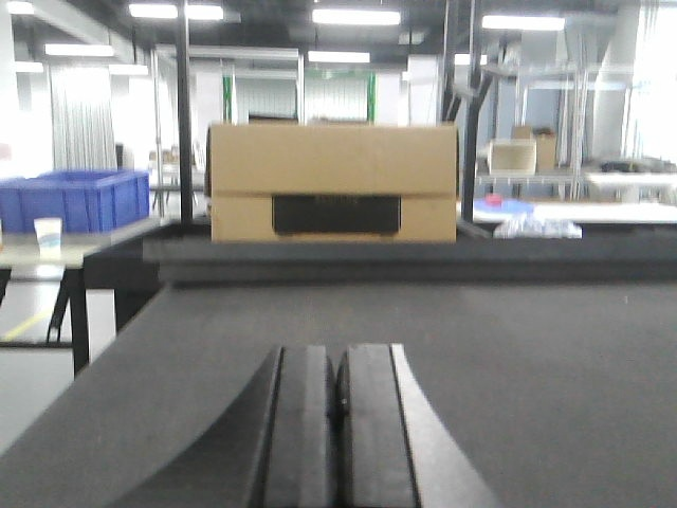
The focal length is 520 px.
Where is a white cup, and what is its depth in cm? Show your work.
Location: (48, 228)
Edges: (48, 218), (48, 255)
Apparent size = 255 - 218 = 37 px
Actual size: about 9.6 cm
Distance from the camera = focal length * actual size / apparent size = 520 * 9.6 / 37 = 134.9 cm
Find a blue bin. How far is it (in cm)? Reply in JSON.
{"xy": [95, 201], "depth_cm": 143.8}
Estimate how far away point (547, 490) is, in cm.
38.6
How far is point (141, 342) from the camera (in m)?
0.686
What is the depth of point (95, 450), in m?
0.444
